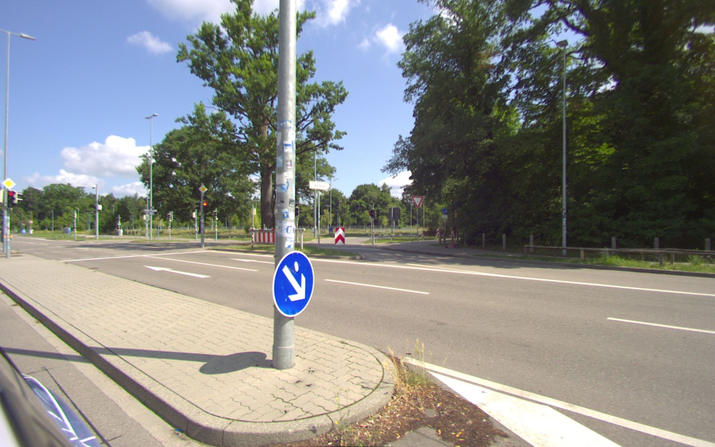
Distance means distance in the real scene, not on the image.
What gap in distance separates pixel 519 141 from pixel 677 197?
23.5 ft

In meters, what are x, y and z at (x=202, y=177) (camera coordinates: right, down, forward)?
(-27.07, -7.92, 67.03)

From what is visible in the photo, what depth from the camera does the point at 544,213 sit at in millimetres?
21805

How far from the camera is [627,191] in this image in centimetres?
1952

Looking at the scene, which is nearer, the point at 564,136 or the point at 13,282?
the point at 13,282

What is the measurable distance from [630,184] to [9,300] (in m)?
23.0

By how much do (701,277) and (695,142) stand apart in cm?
818

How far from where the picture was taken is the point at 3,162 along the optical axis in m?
20.6

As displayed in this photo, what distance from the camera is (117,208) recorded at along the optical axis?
236ft

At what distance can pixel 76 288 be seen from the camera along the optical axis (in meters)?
8.45

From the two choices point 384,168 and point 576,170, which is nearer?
point 576,170

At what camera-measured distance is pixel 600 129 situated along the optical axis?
19613 millimetres

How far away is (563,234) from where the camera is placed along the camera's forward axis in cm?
1793

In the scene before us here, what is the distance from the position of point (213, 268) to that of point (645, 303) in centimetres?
1243

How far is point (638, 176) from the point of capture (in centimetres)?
1930

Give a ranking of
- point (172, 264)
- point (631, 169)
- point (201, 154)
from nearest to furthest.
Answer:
point (172, 264) → point (631, 169) → point (201, 154)

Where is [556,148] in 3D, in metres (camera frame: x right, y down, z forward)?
(11.27, -3.97, 20.45)

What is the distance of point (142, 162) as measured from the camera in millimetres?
66811

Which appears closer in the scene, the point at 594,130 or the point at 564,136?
the point at 564,136

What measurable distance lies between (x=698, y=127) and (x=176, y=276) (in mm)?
22192

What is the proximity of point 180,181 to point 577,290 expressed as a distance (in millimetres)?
64972

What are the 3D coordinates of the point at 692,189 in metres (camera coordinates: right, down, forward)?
(15.71, -1.47, 17.16)

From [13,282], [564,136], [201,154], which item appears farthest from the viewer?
[201,154]
